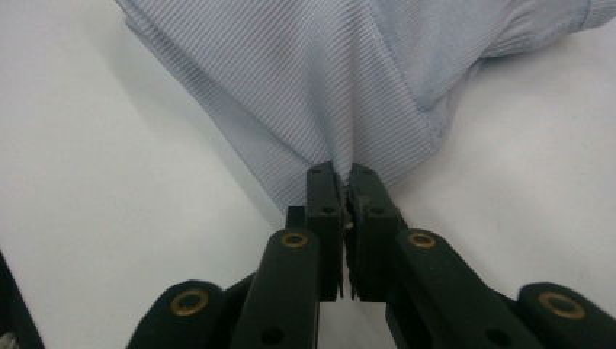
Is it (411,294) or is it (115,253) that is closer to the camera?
(411,294)

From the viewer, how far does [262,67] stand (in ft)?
0.32

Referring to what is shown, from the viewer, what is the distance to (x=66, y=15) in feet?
0.49

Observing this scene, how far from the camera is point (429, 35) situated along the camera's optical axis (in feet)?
0.37

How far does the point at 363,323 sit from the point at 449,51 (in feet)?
0.33

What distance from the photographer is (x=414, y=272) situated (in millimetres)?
59

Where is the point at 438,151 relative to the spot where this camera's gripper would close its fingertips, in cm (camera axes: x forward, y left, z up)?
(0.4, -3.9, 1.5)

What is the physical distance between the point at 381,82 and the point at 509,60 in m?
0.08

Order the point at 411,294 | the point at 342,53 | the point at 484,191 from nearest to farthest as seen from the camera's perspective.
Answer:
the point at 411,294 → the point at 342,53 → the point at 484,191

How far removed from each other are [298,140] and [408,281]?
56 mm

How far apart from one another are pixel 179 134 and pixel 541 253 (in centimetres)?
14.2

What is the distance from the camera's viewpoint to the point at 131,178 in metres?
0.12

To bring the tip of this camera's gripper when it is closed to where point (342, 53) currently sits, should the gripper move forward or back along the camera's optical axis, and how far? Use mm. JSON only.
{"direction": "back", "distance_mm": 18}

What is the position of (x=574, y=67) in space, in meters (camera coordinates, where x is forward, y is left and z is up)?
(0.138, -0.118, 0.047)

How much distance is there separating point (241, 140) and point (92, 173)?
0.06m

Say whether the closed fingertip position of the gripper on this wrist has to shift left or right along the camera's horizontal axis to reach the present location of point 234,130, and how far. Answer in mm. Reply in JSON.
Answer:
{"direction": "left", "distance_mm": 34}

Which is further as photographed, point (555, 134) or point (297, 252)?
point (555, 134)

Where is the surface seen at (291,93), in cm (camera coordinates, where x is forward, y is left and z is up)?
(9.9, 0.5, 2.5)

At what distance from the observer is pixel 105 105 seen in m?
0.13

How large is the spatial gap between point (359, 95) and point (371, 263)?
0.176 feet

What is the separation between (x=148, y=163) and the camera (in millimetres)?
122

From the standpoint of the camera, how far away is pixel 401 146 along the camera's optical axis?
0.336 ft

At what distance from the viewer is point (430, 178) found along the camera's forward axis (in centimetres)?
11.4

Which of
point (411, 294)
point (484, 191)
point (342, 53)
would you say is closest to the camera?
point (411, 294)

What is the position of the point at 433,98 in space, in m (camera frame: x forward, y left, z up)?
(0.110, -0.044, 0.026)

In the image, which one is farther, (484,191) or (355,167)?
(484,191)

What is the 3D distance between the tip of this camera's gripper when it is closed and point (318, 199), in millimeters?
35
